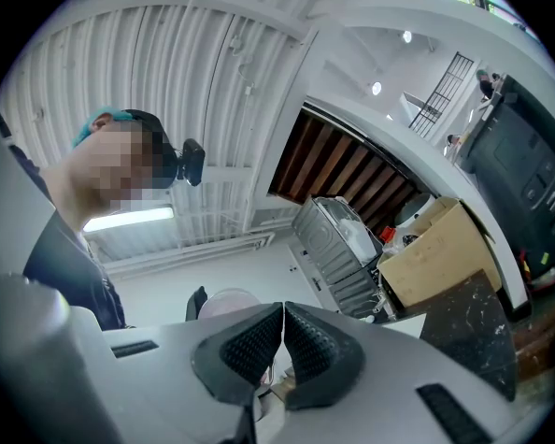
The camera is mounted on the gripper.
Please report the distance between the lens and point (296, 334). 0.080 m.
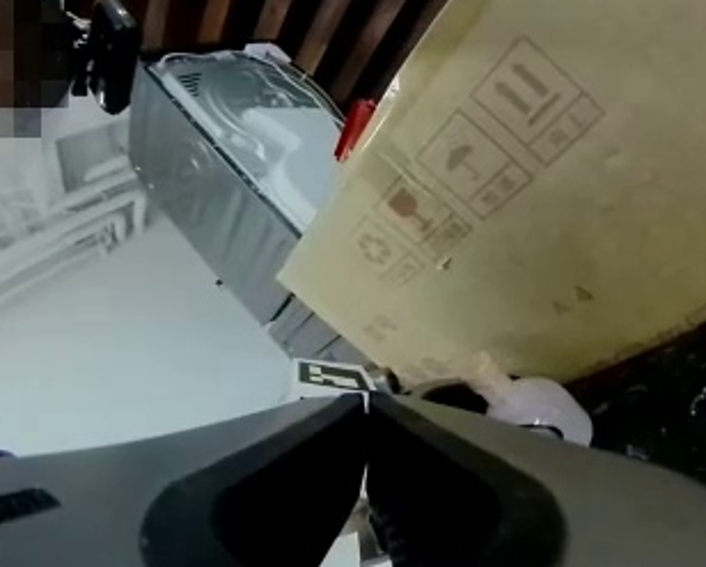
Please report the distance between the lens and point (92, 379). 1.954 m.
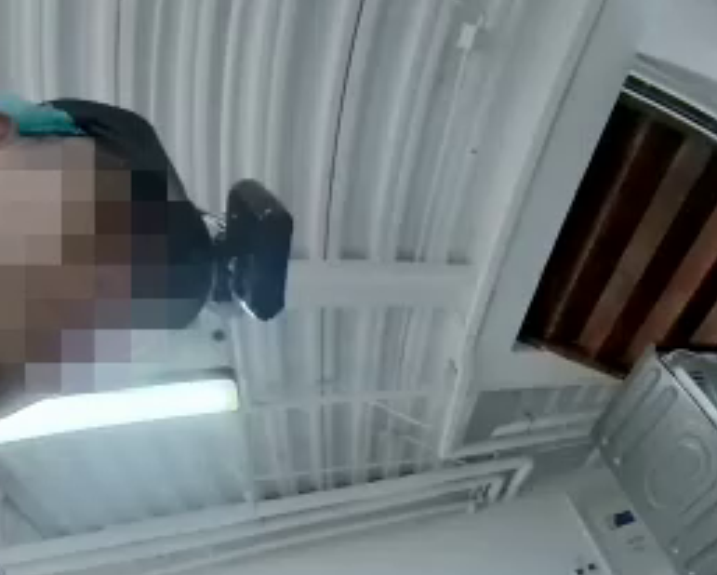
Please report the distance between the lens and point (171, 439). 2.197 m.
